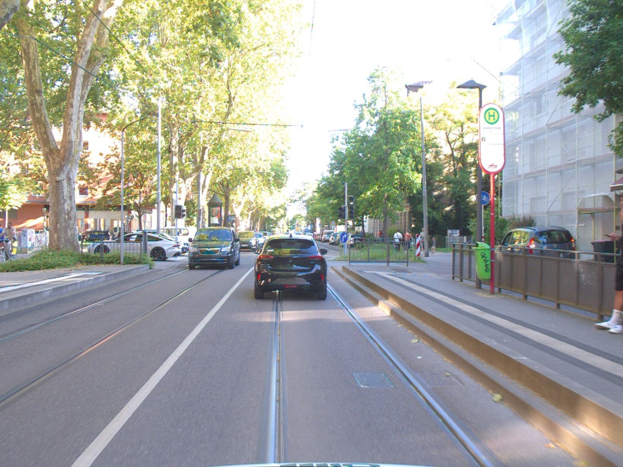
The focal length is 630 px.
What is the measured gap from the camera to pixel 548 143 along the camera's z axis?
100 feet

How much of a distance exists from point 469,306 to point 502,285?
3306 millimetres

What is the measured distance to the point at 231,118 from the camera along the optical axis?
162 ft

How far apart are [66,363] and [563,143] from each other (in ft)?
86.6

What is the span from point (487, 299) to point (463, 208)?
51803 millimetres

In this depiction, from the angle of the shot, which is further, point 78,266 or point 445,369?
point 78,266

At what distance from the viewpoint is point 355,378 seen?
21.9 feet

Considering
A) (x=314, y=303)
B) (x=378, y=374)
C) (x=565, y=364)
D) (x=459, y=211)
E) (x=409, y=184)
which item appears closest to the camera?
(x=565, y=364)

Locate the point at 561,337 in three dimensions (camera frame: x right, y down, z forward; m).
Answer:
(2.90, 1.15, 7.37)

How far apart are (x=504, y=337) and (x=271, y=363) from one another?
2.70 m

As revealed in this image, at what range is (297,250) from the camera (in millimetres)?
14051

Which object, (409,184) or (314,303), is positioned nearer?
(314,303)

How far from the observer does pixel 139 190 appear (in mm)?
74509

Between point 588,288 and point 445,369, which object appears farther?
point 588,288

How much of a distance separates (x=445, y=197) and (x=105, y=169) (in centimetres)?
4072

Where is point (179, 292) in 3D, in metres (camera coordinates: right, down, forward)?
(-3.38, 1.44, 16.04)

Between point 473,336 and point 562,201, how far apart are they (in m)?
23.6

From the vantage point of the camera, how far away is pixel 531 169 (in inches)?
1377

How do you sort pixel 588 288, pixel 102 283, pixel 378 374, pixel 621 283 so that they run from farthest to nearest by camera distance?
pixel 102 283 → pixel 588 288 → pixel 621 283 → pixel 378 374

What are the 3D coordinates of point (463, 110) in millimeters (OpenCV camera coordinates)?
(14849, -11421, 61660)

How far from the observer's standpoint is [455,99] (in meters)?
57.4

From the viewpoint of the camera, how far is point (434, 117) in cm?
6008

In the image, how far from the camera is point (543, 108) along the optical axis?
31.0 meters
